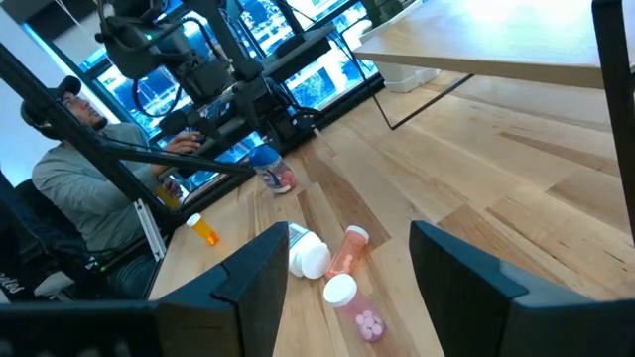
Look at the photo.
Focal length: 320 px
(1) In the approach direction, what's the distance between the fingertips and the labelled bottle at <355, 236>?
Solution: 21.5 cm
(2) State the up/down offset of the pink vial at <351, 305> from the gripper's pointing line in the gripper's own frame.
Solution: 12.2 cm down
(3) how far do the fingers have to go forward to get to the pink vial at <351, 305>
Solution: 10.2 cm
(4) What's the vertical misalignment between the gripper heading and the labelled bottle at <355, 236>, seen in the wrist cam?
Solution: 12.8 cm down
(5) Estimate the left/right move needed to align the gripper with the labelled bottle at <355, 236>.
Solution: 2.4 cm right
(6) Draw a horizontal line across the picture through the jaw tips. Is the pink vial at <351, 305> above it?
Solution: no
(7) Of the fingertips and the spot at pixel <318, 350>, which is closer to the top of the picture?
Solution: the fingertips
